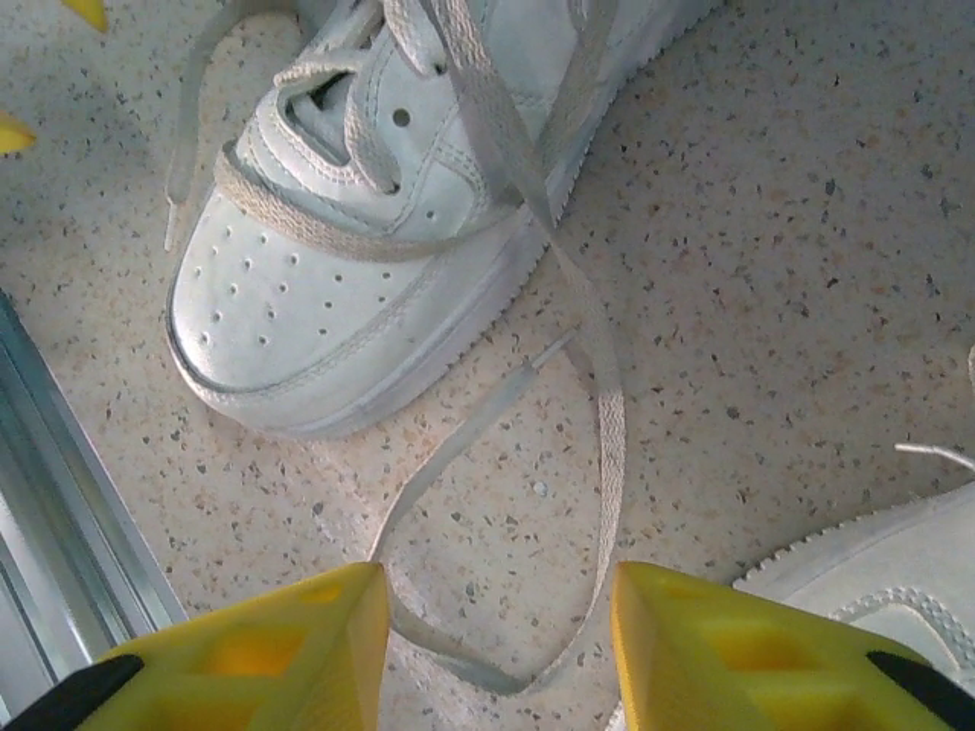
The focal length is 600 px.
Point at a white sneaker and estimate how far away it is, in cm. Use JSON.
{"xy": [363, 242], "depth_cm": 14.0}
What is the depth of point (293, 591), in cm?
8.0
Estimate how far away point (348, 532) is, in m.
0.200
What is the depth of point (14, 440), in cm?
23.4
